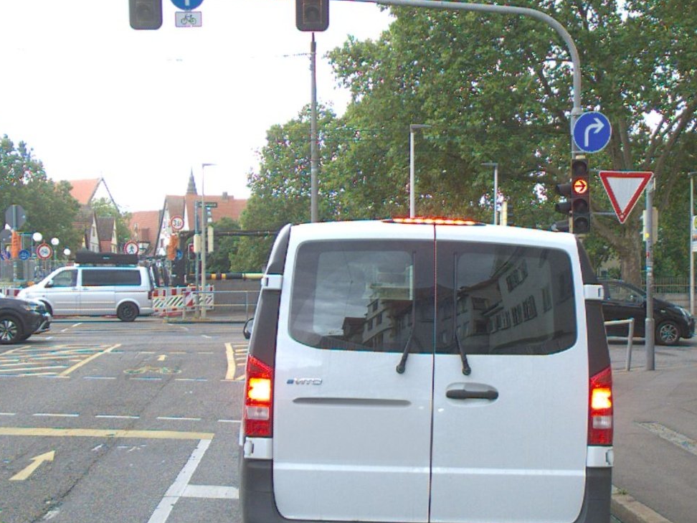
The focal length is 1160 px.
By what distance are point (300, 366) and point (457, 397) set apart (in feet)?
2.45

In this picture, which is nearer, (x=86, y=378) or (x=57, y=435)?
(x=57, y=435)

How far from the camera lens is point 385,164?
49696 mm

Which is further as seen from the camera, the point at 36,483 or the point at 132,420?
the point at 132,420

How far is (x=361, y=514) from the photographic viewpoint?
5.38 m

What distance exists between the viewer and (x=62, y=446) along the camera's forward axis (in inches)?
435

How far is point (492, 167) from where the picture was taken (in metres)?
42.2

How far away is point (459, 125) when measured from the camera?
42001mm

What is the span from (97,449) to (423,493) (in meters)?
6.12

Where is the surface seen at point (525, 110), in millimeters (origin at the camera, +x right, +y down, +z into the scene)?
(6250, -5098, 41066)

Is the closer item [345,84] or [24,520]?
[24,520]

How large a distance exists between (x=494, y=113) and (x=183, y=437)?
31897mm

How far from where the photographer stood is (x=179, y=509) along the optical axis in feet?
27.0

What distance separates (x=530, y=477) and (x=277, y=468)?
1203 mm

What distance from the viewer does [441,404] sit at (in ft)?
17.7

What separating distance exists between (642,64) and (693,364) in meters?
24.0

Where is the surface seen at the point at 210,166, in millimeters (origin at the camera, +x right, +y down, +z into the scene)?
(-4808, -3122, 40483)

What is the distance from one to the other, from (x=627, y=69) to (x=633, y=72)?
137cm

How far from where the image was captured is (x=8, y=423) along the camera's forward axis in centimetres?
1241

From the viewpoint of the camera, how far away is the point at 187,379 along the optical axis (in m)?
18.1

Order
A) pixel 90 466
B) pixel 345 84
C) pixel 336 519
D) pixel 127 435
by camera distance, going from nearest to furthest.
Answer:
pixel 336 519 < pixel 90 466 < pixel 127 435 < pixel 345 84

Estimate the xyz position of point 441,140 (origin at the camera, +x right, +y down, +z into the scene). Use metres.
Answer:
(3.37, -4.15, 42.14)

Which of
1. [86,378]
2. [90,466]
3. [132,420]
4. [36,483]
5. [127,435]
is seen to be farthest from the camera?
[86,378]
